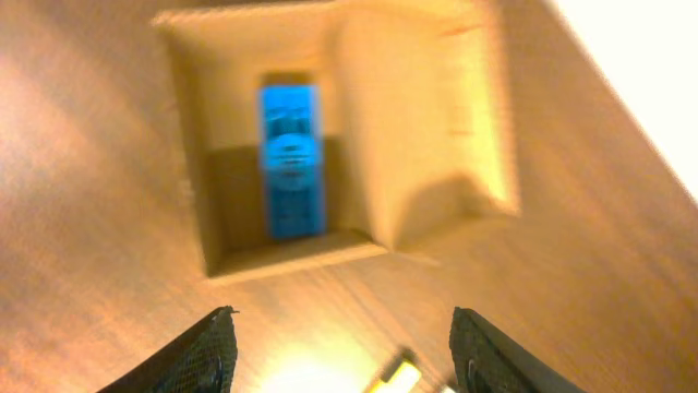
Q1. How far is the container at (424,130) from me, looking through this camera?
A1. The container sits about 33.6 cm away.

Q2. How far is the blue case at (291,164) from me, looking through this camera?
A2. The blue case sits about 35.1 cm away.

Q3. Gripper needs to go left or right to reach the blue case?
A3. From what I can see, left.

Q4. Is the container on the gripper's line, within 3.4 cm?
A4. Nope.

